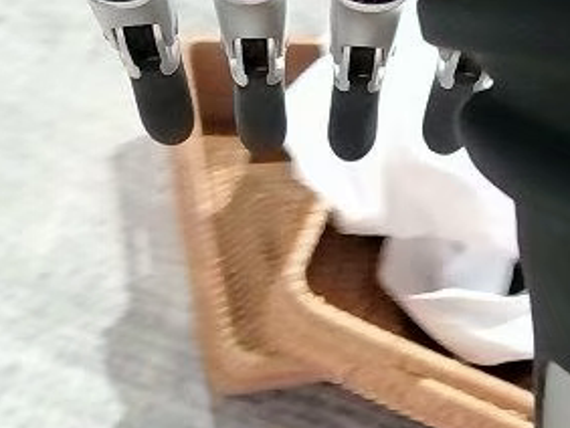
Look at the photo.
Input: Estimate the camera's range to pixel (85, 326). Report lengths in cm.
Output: It's roughly 51.6 cm from the lens.
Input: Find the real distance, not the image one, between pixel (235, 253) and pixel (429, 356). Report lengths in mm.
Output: It's about 262 mm.
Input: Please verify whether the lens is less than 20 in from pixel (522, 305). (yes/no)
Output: Yes.
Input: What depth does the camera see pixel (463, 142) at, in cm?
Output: That's 6.6 cm.
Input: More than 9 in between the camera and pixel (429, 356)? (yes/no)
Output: Yes.
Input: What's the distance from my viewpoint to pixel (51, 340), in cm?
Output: Depth: 50.5 cm.
